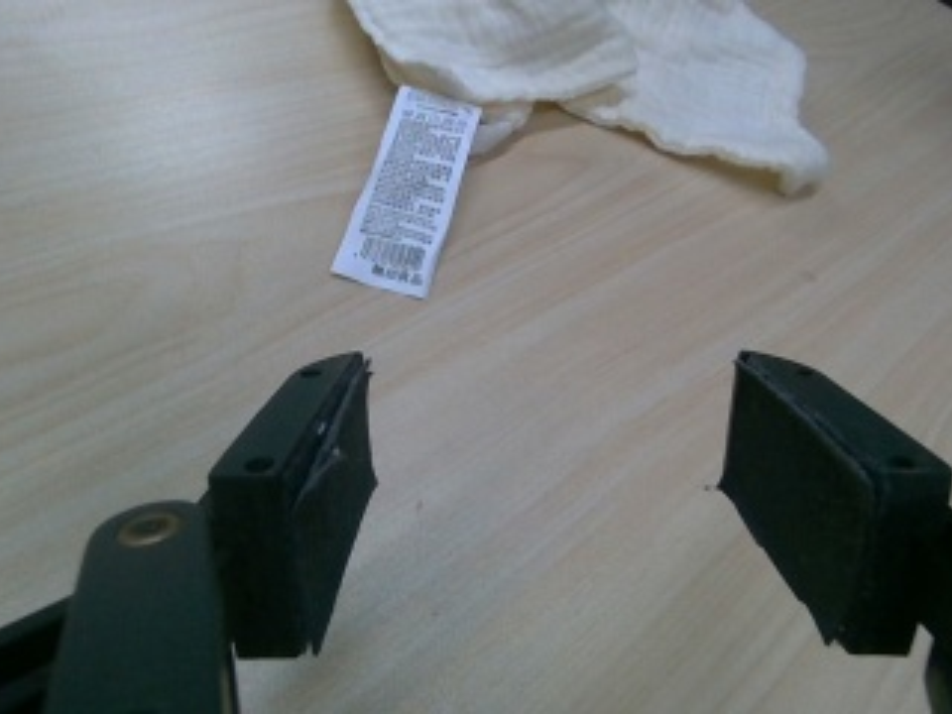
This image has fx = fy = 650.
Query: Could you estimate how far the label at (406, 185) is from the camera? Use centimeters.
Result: Looks like 20.7 centimeters.
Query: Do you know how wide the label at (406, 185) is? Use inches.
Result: Looks like 1.1 inches.
